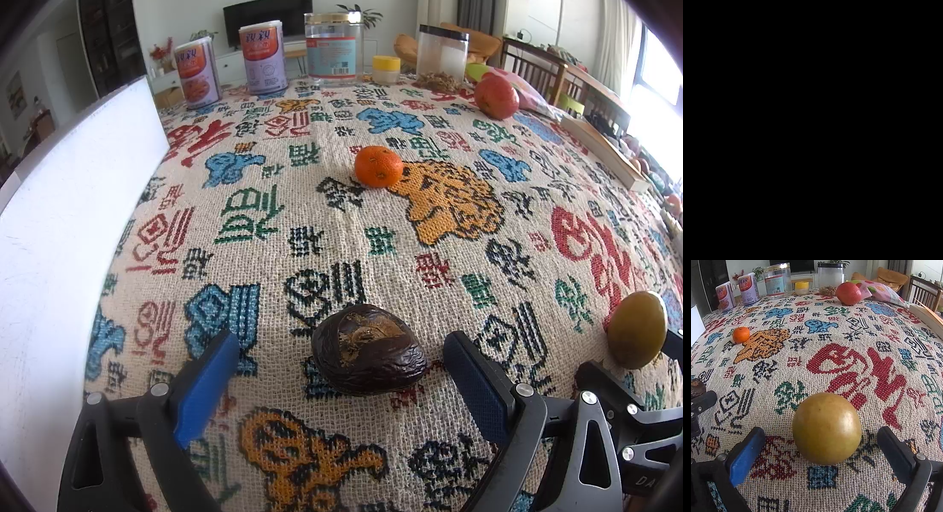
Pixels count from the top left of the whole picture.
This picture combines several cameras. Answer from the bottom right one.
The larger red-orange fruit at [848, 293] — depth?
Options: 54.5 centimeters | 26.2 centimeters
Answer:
26.2 centimeters
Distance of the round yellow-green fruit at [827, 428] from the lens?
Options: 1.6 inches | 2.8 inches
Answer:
2.8 inches
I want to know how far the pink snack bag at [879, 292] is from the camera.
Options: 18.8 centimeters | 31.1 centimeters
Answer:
31.1 centimeters
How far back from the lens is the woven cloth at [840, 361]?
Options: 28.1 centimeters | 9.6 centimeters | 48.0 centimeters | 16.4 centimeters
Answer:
16.4 centimeters
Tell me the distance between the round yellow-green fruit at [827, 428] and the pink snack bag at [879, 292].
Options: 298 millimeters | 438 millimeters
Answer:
438 millimeters
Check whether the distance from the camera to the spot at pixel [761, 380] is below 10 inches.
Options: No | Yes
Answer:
Yes
